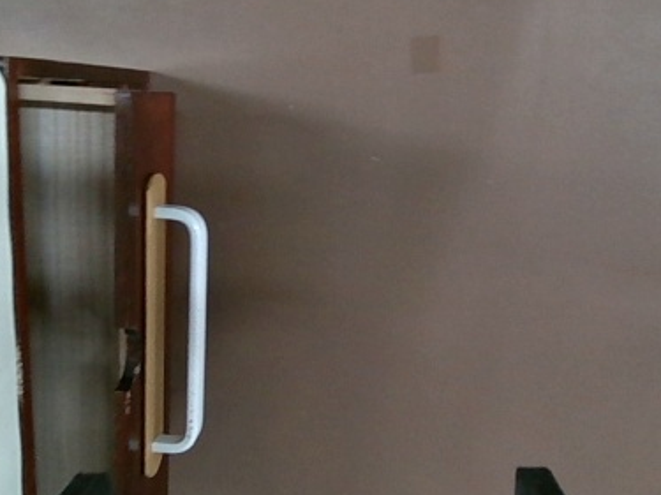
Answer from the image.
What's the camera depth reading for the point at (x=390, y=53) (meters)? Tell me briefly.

The z-distance from the camera to the point at (x=390, y=53) is 0.556 meters.

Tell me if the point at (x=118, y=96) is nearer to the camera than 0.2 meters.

no

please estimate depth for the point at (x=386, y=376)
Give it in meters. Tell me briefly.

The distance from the camera to the point at (x=386, y=376) is 0.619 meters.

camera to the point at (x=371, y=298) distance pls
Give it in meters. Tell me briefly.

From the viewpoint of this photo, the point at (x=371, y=298) is 0.604 meters away.

